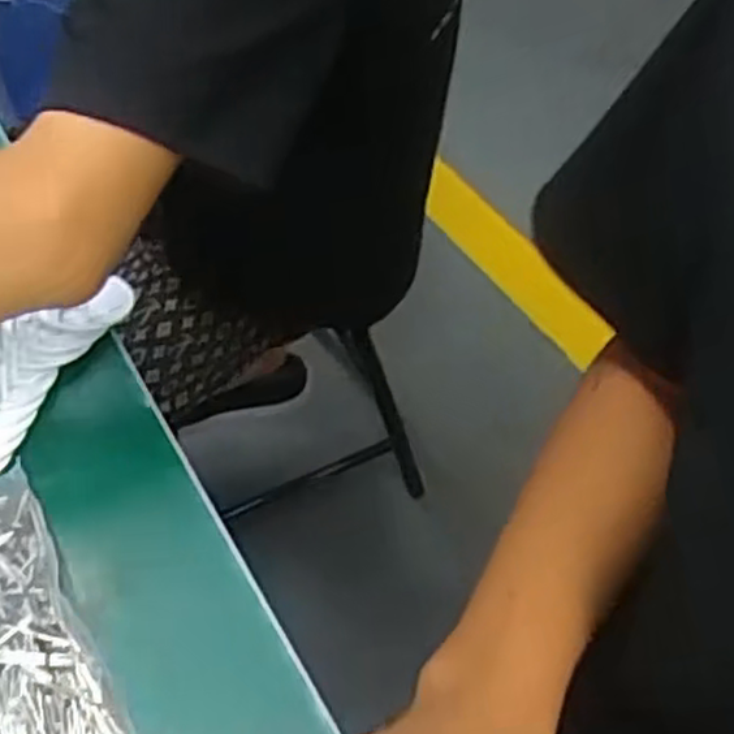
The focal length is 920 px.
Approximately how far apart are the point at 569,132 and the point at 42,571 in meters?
1.659

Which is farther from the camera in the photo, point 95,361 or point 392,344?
point 392,344

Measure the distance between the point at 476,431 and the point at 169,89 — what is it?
3.478 feet

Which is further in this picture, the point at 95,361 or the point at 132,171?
the point at 95,361

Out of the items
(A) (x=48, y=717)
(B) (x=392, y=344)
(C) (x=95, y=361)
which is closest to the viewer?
(A) (x=48, y=717)

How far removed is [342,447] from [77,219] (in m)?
0.888

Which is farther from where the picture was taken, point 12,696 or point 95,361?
point 95,361

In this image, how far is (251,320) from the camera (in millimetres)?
820

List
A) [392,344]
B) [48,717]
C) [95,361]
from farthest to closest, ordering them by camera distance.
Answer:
[392,344] → [95,361] → [48,717]

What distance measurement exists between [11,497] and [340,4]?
32.6 cm

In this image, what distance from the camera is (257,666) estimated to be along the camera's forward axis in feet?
1.299

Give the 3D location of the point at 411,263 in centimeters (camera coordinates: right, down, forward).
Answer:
(3.9, -9.7, 87.7)

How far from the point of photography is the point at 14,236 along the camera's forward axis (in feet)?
1.254

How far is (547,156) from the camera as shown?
1853mm

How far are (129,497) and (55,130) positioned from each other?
0.181 metres

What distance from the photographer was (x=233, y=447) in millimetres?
1192

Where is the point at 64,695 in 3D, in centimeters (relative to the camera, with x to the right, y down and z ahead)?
(-12.7, 13.8, 37.6)

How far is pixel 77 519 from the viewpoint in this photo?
439mm

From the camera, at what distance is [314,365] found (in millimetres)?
1212

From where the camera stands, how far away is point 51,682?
14.86 inches

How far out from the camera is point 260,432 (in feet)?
3.947

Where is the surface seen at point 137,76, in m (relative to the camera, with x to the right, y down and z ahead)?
(-0.102, -0.129, 0.400)

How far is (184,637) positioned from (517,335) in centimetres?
109.2
